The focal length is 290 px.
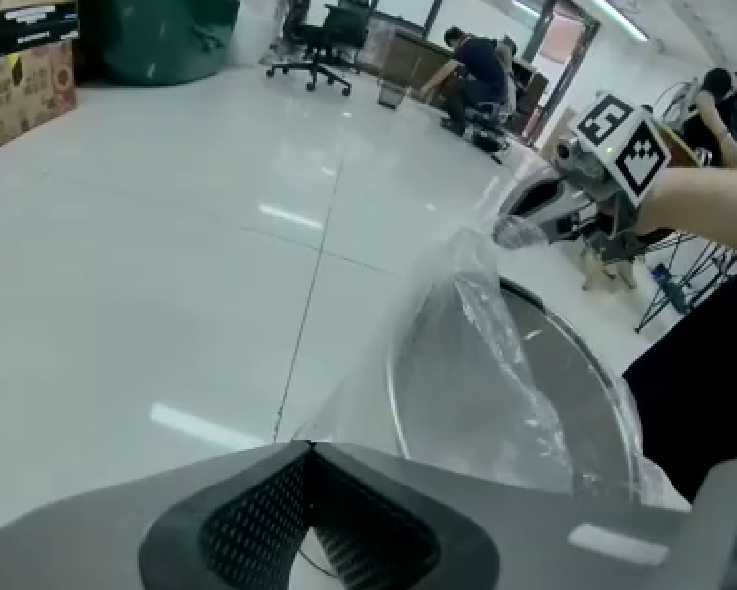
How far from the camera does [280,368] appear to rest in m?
0.444

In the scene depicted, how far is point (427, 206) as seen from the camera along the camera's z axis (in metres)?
1.104

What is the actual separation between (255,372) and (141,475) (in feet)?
0.714

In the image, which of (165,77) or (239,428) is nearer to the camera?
(239,428)

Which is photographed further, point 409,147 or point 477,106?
point 477,106

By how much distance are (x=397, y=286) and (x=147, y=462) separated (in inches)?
23.49

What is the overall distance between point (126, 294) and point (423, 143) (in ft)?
6.207

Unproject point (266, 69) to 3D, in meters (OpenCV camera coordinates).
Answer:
(-0.803, -2.012, 2.136)

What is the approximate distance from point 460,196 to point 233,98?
4.111 ft

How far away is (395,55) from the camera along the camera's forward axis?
314.7 cm

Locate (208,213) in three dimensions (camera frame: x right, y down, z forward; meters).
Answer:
(-0.370, -0.197, 0.615)

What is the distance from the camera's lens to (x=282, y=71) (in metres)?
2.206

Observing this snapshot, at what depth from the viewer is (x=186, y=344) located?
39.7cm

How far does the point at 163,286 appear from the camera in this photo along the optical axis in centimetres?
44.2

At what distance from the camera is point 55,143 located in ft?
1.871

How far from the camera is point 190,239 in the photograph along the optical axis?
0.542 meters

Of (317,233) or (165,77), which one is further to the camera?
(165,77)
